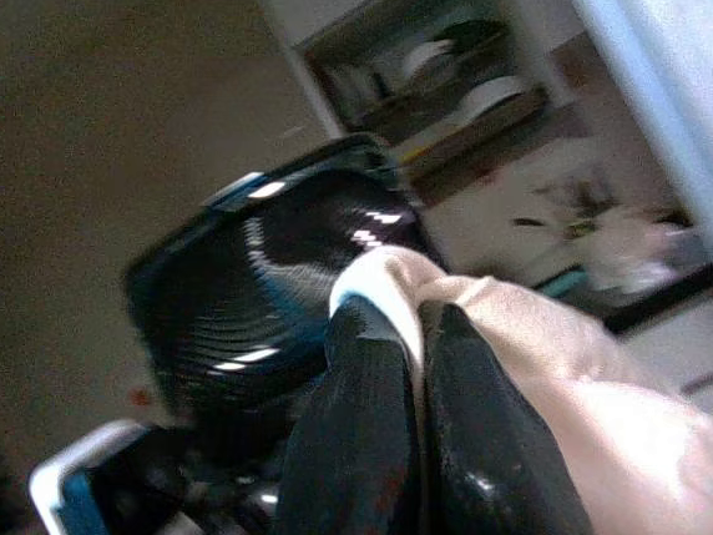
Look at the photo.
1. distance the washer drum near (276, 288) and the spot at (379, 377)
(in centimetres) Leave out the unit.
71.5
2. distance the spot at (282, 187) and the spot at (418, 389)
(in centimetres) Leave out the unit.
73.8
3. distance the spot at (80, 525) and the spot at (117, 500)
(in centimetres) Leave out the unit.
1.4
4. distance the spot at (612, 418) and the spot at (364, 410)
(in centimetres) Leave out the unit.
5.7
